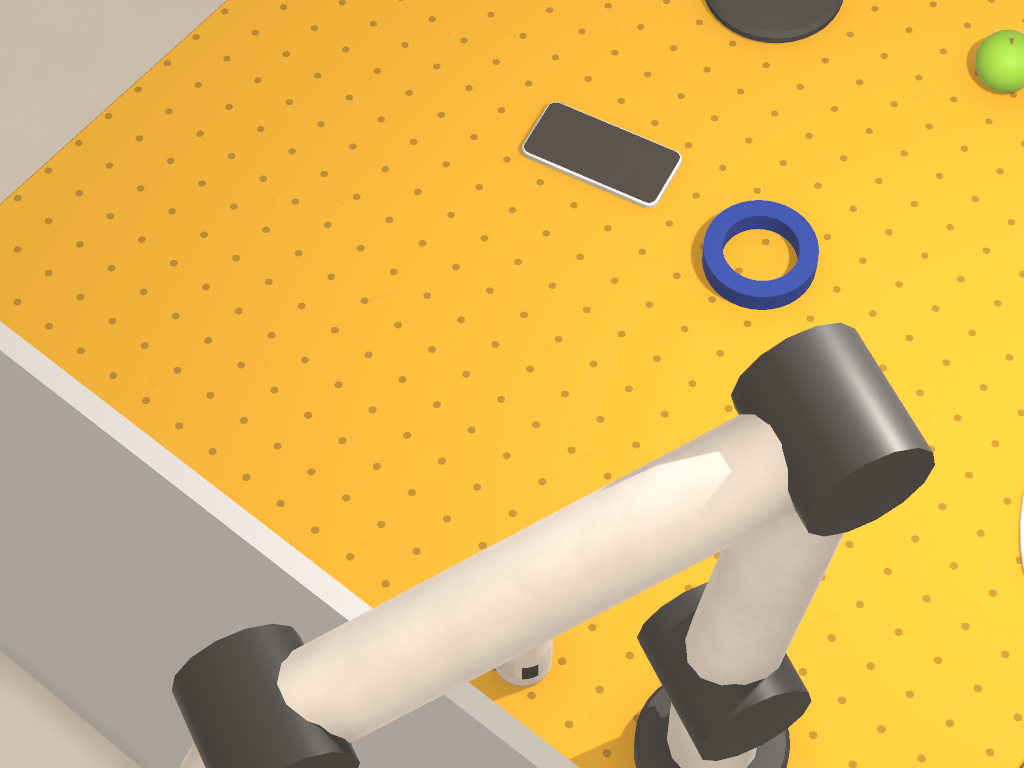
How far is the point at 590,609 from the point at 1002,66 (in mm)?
1008

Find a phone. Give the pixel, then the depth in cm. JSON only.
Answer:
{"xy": [602, 154], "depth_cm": 266.4}

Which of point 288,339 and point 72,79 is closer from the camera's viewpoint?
point 288,339

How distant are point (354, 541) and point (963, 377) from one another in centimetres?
60.8

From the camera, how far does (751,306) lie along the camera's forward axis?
2.576 meters

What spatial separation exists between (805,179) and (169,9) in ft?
3.937

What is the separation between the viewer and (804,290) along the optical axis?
2.584 metres

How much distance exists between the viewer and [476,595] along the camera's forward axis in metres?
1.894

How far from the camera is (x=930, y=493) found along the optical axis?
97.56 inches

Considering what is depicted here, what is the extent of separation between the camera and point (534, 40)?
274.7 centimetres

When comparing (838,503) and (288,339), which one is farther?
(288,339)

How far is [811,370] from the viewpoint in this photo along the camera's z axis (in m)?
1.852

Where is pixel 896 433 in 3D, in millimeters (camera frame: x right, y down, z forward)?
(267, 34, 1833)

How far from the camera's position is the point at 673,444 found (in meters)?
2.506

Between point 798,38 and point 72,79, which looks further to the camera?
point 72,79

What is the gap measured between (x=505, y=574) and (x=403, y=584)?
0.552 m

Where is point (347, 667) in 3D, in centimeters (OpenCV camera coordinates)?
(-11.9, 20.5, 191.0)

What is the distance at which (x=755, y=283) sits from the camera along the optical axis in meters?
2.567
